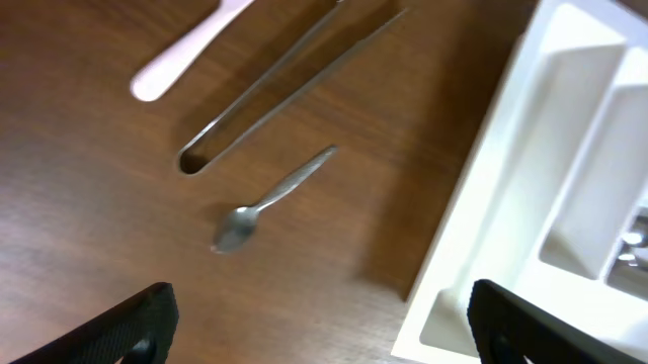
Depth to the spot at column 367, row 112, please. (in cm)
Roughly 29.2 centimeters from the viewpoint.
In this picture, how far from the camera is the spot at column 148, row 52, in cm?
Somewhere near 25.2 centimeters.
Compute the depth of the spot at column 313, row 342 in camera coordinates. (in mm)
Close to 312 millimeters.
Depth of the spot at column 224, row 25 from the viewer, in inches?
About 10.2 inches from the camera.
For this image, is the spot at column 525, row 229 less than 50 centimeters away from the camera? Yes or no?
yes
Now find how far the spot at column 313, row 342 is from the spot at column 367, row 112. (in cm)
About 22.0 centimeters.
